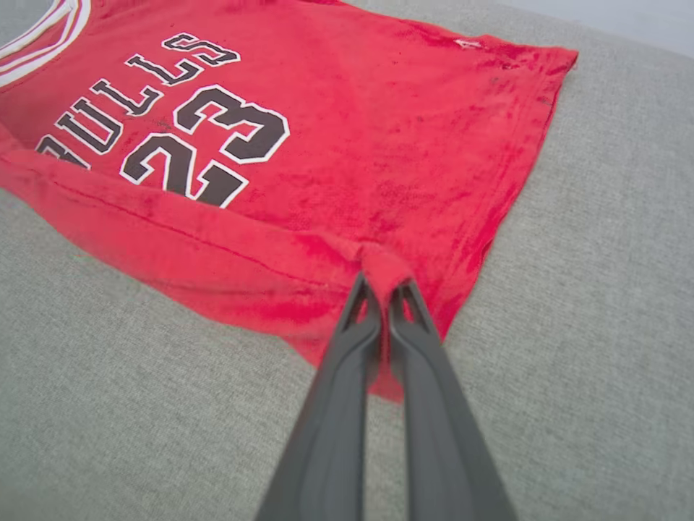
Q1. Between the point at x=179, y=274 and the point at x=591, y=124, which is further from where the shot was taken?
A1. point at x=591, y=124

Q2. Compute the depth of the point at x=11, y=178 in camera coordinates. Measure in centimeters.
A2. 23.3

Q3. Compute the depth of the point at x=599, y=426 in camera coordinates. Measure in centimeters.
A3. 14.6

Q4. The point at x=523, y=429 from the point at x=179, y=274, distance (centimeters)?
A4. 18.1

